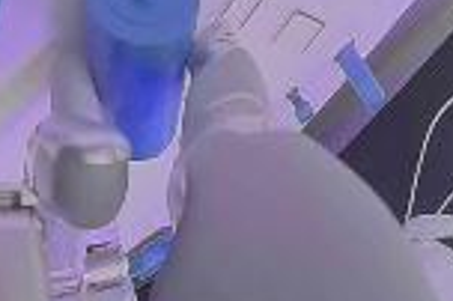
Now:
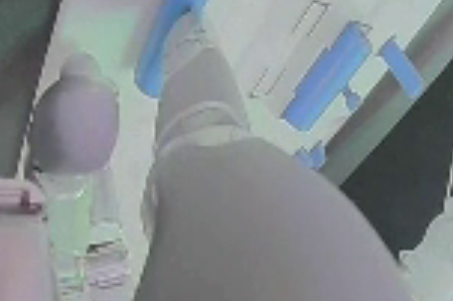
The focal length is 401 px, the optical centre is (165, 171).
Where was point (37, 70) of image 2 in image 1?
out of view
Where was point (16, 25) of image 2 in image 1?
out of view
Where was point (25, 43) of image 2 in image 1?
out of view
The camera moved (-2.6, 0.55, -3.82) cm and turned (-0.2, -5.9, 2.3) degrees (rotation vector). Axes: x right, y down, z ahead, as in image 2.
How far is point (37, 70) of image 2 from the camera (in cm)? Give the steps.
Same point in image 1: out of view, so can't triangulate
Estimated depth ≈ 13.5 cm
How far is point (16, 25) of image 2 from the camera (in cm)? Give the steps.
Same point in image 1: out of view, so can't triangulate
Estimated depth ≈ 11.6 cm
